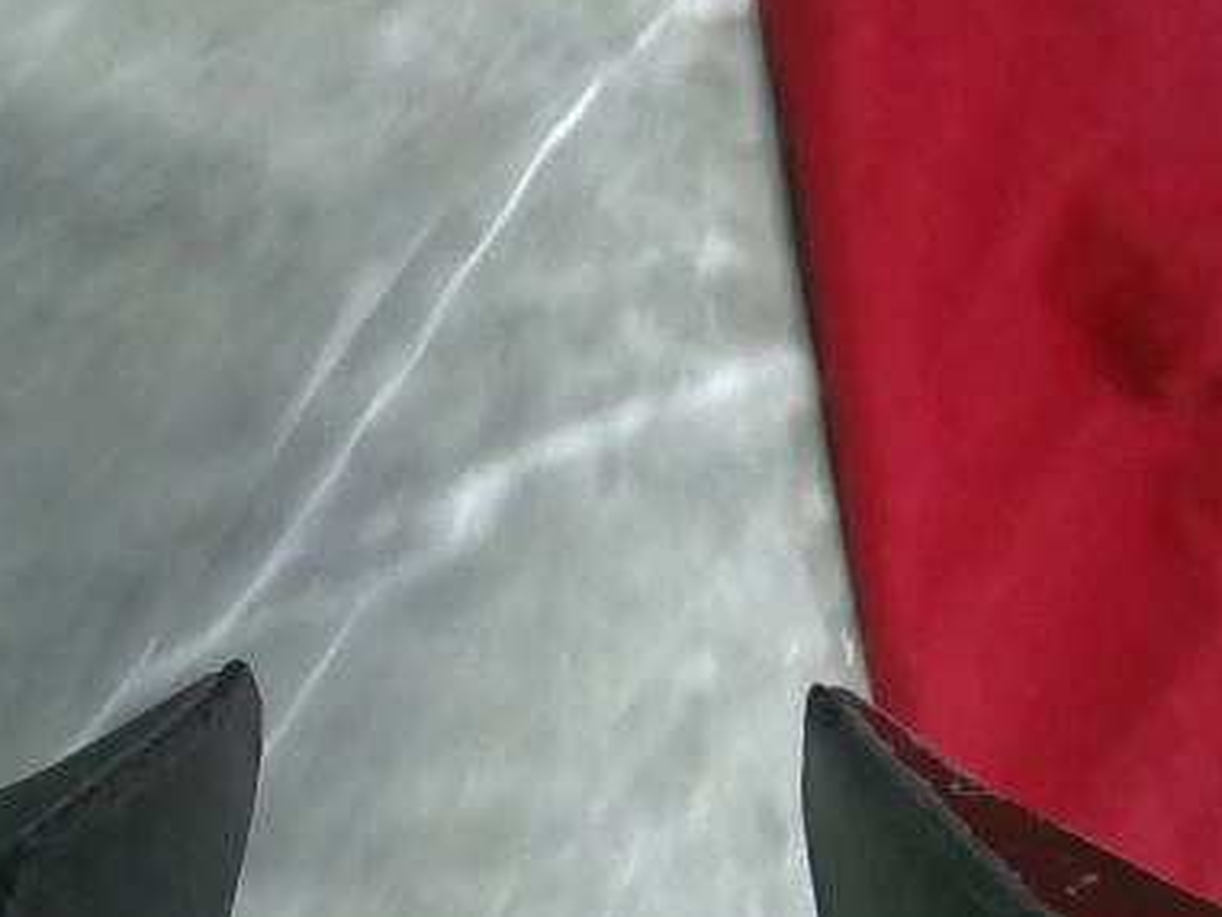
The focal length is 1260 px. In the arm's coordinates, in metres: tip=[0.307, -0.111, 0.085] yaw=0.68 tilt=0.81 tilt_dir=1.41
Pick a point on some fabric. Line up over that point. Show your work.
Fabric: at (1120, 43)
Where the gripper would land: (268, 536)
Gap right in the picture ~ 0.199 m
Gap up in the picture ~ 0.076 m
Picture right, in the arm's axes = (cos(yaw), sin(yaw)) = (cos(0.68), sin(0.68)) = (0.778, 0.629)
Picture up, in the arm's axes = (-sin(yaw), cos(yaw)) = (-0.629, 0.778)
Move = gap right * picture right + gap up * picture up = 0.199 * (0.778, 0.629) + 0.076 * (-0.629, 0.778) = (0.107, 0.184) m
New position = tip + move = (0.307, -0.111) + (0.107, 0.184) = (0.414, 0.073) m
Length of the move = sqrt(0.107**2 + 0.184**2) = 0.213 m
Lined up before the move (within 0.02 m)? 0.213 >= 0.02, so no
